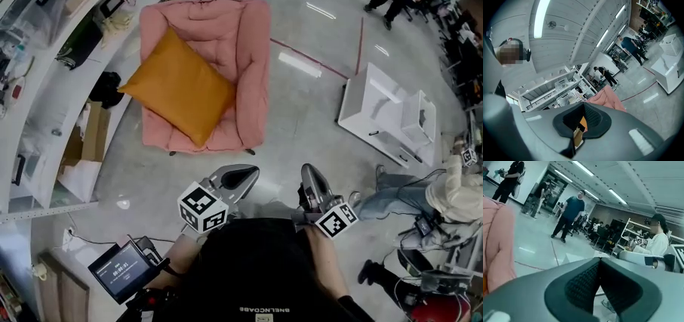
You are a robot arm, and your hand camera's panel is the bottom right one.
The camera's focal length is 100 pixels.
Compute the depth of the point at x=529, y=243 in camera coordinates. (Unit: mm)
About 2126 millimeters from the camera.
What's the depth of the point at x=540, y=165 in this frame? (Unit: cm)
The depth is 339.8 centimeters.
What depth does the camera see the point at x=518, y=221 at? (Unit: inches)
102.9 inches from the camera.
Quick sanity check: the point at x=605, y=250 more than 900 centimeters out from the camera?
No
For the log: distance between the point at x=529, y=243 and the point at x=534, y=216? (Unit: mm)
Looks like 2289 millimeters.
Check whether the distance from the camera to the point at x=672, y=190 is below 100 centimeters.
No
